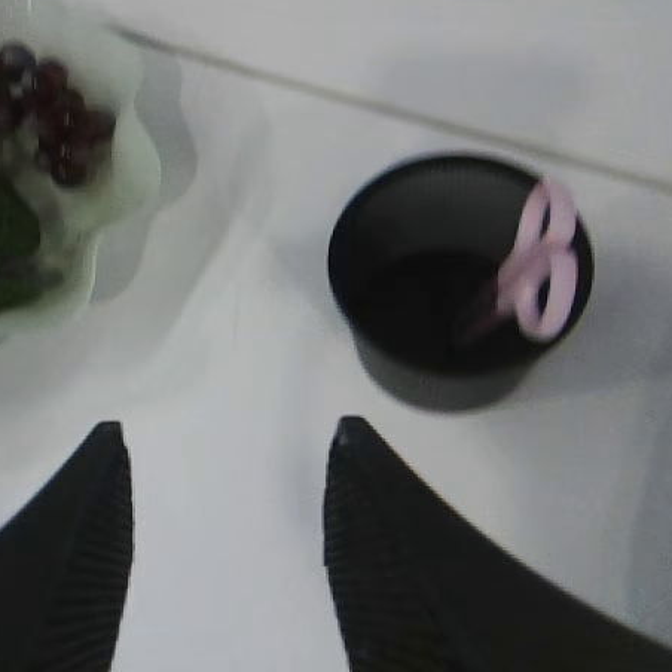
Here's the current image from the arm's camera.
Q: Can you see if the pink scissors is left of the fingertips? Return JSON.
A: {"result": false}
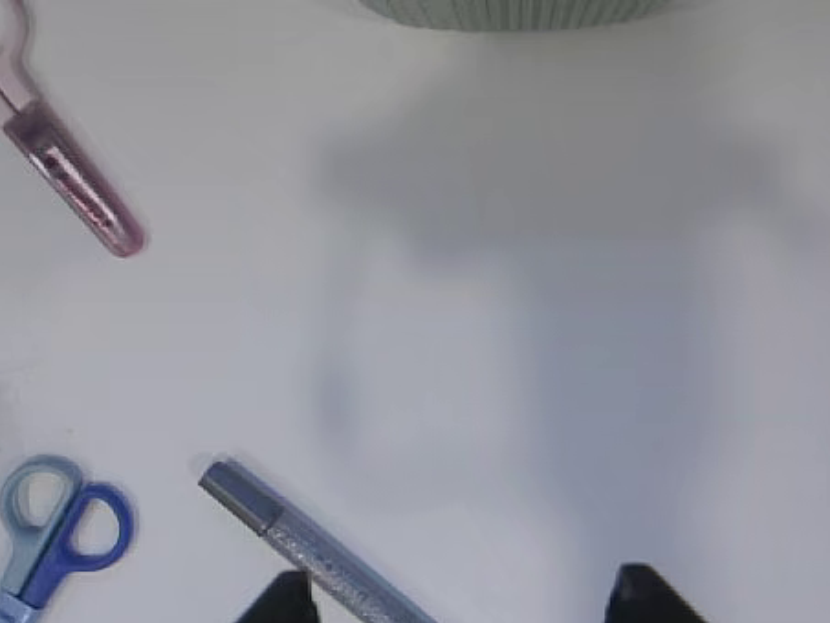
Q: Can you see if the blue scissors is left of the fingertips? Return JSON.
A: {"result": true}
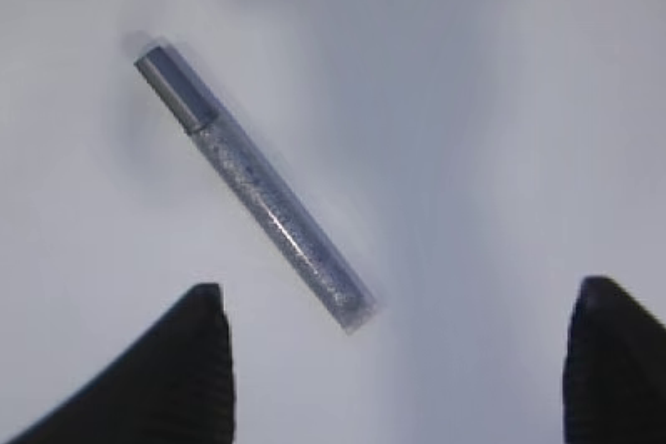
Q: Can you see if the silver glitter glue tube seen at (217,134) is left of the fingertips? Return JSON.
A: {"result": true}
